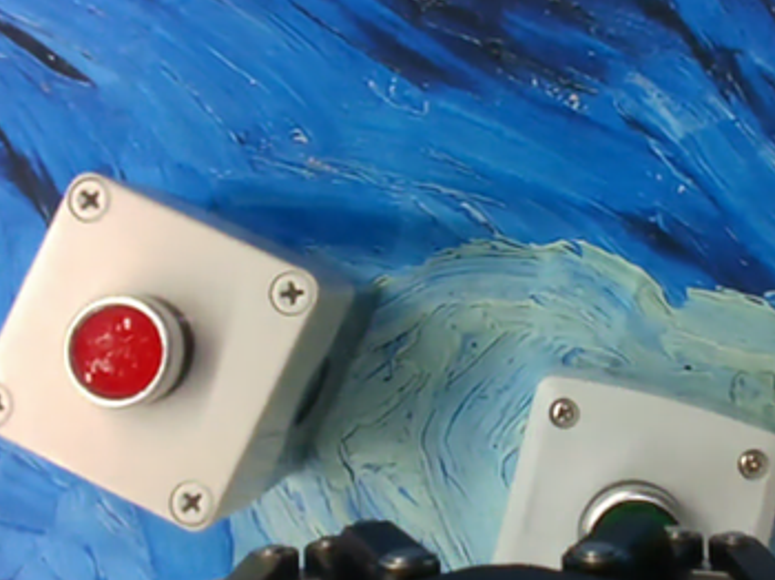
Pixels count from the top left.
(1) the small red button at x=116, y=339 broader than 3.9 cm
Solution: No
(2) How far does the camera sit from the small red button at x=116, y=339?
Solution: Somewhere near 25.2 cm.
